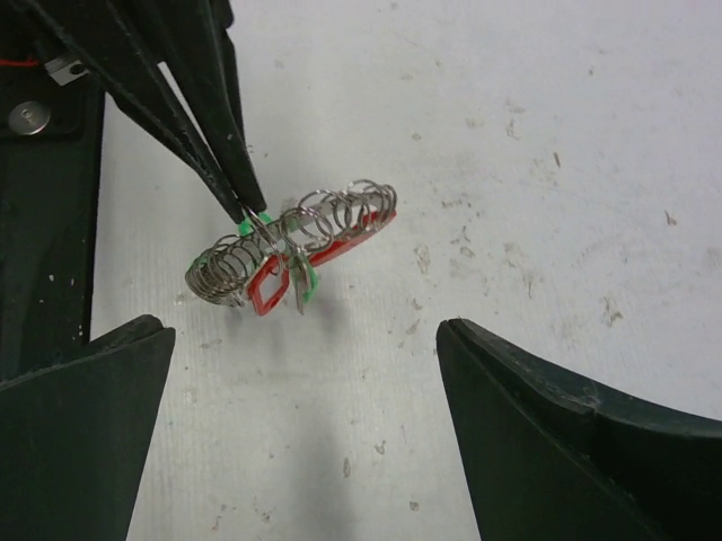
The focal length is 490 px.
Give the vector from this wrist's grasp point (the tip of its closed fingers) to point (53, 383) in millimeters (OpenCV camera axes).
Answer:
(-38, 3, -64)

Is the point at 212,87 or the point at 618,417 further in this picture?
the point at 212,87

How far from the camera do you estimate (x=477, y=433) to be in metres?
0.12

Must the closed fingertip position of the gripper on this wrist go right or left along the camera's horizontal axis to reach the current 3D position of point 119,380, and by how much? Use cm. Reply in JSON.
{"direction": "left", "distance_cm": 3.6}

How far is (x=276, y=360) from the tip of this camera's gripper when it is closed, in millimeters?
172

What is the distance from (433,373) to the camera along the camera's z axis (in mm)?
323

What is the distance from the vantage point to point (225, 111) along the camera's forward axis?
0.16 m

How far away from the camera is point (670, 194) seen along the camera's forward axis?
39.6 cm

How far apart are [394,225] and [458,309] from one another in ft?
0.24

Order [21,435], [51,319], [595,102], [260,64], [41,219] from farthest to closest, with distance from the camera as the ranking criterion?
[595,102], [260,64], [41,219], [51,319], [21,435]

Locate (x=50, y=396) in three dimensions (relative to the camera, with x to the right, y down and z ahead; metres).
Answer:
(-0.054, 0.022, 0.080)

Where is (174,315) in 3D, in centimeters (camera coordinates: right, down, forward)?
(-12.3, 2.9, 31.3)

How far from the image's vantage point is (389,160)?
1.230ft

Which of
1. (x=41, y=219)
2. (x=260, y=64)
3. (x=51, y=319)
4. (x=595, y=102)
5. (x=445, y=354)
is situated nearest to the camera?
(x=445, y=354)

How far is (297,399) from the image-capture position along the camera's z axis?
1.001ft

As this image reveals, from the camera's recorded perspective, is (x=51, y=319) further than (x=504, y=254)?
No

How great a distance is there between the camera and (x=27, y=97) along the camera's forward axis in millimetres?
346

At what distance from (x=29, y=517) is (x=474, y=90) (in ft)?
1.35

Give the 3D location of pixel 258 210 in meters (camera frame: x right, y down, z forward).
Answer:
(-0.038, -0.023, 0.181)

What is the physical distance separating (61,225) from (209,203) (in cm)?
10.4

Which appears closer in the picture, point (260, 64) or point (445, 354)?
point (445, 354)

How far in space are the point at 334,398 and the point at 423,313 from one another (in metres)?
0.08

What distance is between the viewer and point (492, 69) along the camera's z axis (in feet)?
1.37

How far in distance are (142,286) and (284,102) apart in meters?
0.18

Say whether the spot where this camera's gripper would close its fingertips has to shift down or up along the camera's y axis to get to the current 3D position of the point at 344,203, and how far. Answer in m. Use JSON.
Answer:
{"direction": "up", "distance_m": 0.044}

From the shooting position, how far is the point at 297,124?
376 millimetres

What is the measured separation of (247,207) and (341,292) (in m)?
0.16
